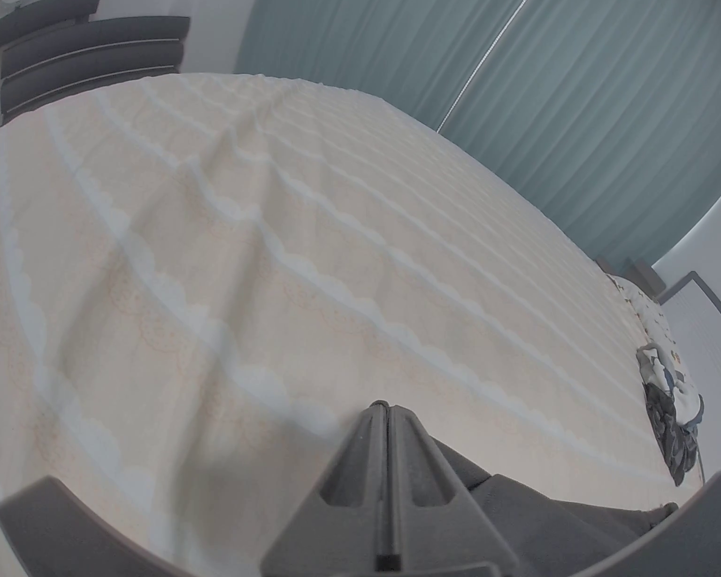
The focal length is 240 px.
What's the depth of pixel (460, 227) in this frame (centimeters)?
32.0 centimeters
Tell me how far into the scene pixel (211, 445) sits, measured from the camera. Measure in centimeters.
8.1 centimeters
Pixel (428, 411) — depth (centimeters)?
13.3 centimeters
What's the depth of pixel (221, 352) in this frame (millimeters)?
106 millimeters
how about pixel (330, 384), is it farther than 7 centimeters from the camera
yes
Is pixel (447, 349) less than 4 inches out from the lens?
no
